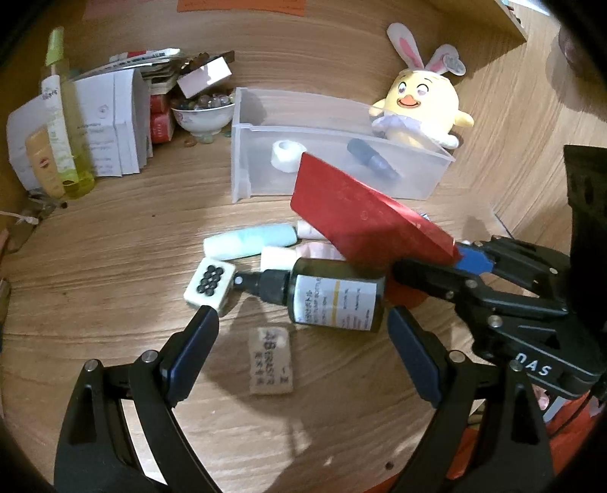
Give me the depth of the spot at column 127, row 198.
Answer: 19.4 centimeters.
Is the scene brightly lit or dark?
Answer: Fairly bright, with soft shadows.
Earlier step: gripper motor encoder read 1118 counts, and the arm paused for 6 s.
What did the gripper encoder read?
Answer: The gripper motor encoder read 1118 counts.
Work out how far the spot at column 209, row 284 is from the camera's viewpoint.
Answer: 13.6 centimeters.
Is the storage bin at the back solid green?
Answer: No, it's translucent and whitish.
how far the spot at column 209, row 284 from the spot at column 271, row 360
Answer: 5.9 centimeters.
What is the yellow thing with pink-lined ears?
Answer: It is a plush toy duck with bunny ears.
